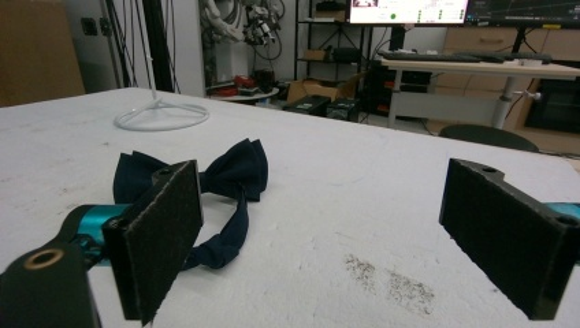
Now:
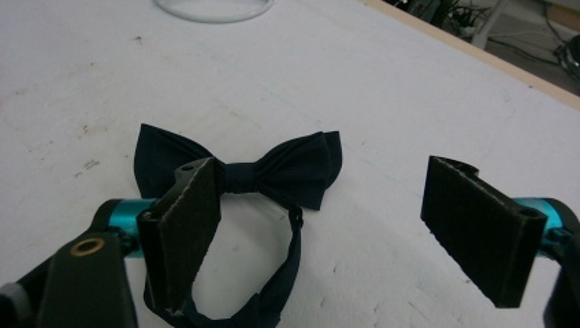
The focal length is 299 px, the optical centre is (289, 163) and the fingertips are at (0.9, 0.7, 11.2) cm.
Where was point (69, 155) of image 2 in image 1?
[51, 204]
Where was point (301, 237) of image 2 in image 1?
[247, 206]
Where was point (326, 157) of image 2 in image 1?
[255, 158]
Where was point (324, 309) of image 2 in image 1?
[273, 246]
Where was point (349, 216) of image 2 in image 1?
[283, 200]
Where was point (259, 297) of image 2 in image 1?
[219, 235]
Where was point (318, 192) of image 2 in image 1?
[255, 186]
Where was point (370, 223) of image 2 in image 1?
[299, 201]
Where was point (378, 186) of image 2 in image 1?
[301, 184]
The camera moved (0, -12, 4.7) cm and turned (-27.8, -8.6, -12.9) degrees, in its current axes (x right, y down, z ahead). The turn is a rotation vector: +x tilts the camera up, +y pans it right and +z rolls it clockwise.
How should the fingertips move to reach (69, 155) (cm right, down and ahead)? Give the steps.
In image 1: (51, 204)
Lens distortion: small
Without the rotation = (51, 204) rotated by (27.8, 8.6, 12.9) degrees = (113, 8)
Parallax in y = 8 − 155 = -147 px
Pixels from centre = 8 − 163 = -155 px
Depth = (focal length × move down − pixels from centre × move ahead) / parallax = (299 × (-12) − (-155) × 4.7) / (-147) = (-3588 − (-728.5)) / (-147) = -2859.5 / (-147) = 19.5 cm
Right of the camera ≈ -14.6 cm
Down from the camera ≈ -0.5 cm
From the fingertips = (right, down, depth) − fingertips = (-14.6, -0.5, 19.5) − (0.9, 0.7, 11.2) = (-15.5, -1.2, 8.3) cm
Between the fingers? no
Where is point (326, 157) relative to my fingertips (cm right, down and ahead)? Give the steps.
In image 1: (255, 158)
Lens distortion: small
Without the rotation = (255, 158) rotated by (27.8, 8.6, 12.9) degrees = (319, -3)
Parallax in y = -3 − 157 = -160 px
Pixels from centre = -3 − 163 = -166 px
Depth = (focal length × move down − pixels from centre × move ahead) / parallax = (299 × (-12) − (-166) × 4.7) / (-160) = (-3588 − (-780.2)) / (-160) = -2807.8 / (-160) = 17.5 cm
Right of the camera = (x − centre x) × depth / focal length = (326 − 289) × 17.5 / 299 = 2.2 cm
Down from the camera = (y − centre y) × depth / focal length = (157 − 163) × 17.5 / 299 = -0.4 cm
From the fingertips = (right, down, depth) − fingertips = (2.2, -0.4, 17.5) − (0.9, 0.7, 11.2) = (1.3, -1.1, 6.3) cm
Between the fingers? no
